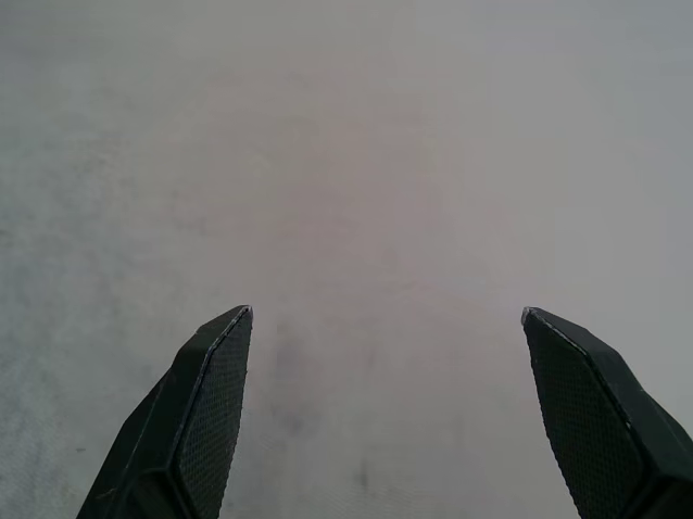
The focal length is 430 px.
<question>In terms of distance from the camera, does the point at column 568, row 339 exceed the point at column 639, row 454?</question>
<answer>Yes</answer>
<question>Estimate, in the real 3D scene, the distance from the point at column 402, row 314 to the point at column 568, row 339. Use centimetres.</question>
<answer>6.8 cm</answer>
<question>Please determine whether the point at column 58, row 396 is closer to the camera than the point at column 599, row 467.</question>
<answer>No</answer>
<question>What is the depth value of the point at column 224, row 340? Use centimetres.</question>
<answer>8.5 cm</answer>
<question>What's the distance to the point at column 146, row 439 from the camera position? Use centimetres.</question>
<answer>6.4 cm</answer>
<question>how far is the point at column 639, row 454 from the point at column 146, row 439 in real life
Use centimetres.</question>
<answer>7.3 cm</answer>
